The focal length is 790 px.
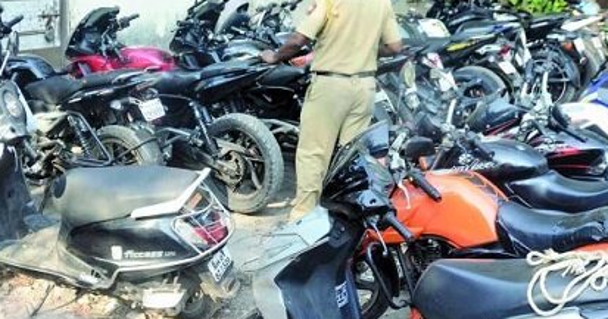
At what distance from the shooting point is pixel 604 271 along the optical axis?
7.92 feet

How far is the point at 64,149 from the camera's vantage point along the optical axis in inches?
201

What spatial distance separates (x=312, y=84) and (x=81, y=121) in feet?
4.88

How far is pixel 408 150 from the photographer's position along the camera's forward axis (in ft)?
11.2

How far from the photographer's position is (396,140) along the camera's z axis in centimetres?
333

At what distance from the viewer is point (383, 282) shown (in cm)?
348

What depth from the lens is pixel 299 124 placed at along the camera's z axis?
18.2ft

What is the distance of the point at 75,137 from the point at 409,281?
8.97 ft

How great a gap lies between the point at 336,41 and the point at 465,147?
1.30 meters

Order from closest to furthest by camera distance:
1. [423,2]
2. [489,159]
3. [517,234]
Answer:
[517,234] < [489,159] < [423,2]

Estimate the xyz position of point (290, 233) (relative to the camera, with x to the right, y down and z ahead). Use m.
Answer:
(-0.05, 0.28, 2.97)

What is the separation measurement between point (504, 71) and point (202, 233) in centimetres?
477

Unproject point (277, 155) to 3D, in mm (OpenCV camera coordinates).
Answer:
(-174, -29, 5220)

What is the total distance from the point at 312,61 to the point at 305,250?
2.30 m

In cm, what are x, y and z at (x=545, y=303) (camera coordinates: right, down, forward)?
(75, 45, 244)

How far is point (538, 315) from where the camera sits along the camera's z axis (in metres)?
2.43

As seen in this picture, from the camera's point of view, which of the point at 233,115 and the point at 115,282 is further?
the point at 233,115

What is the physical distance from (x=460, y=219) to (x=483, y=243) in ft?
0.46

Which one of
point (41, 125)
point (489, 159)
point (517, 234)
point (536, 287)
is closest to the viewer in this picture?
point (536, 287)

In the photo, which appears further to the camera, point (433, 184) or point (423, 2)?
point (423, 2)

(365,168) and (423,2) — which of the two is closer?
(365,168)

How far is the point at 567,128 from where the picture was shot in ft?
14.7

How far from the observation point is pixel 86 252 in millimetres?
3817
